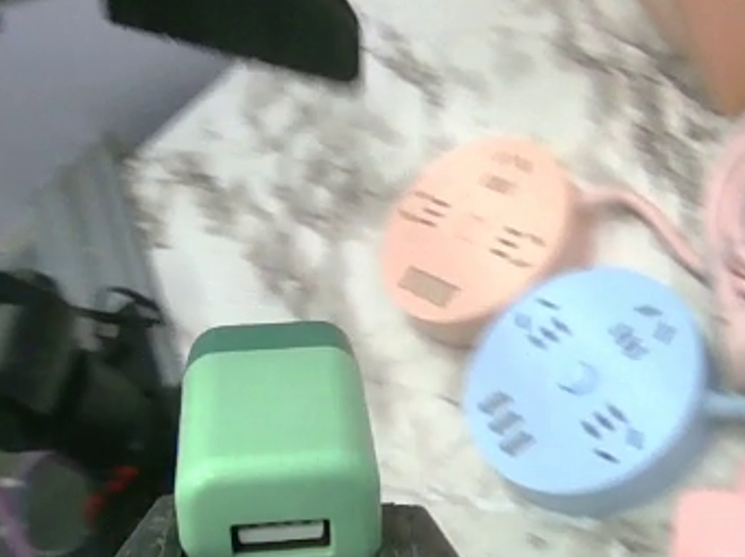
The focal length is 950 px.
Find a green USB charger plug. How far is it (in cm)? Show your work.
Location: (276, 448)
Edges: (178, 518), (379, 509)
Size in the image = √((379 - 178)² + (518 - 509)²) = 201 px
Actual size ≈ 2.5 cm
Depth = focal length × actual size / size in the image = 950 × 2.5 / 201 = 11.8 cm
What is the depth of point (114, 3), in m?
0.208
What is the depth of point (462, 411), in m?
0.474
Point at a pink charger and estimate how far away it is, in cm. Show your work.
Location: (488, 236)
Edges: (391, 296), (564, 171)
Size in the image = √((564 - 391)² + (296 - 171)²) = 213 px
Actual size ≈ 10.6 cm
Depth = focal length × actual size / size in the image = 950 × 10.6 / 213 = 47.3 cm
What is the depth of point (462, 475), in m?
0.460
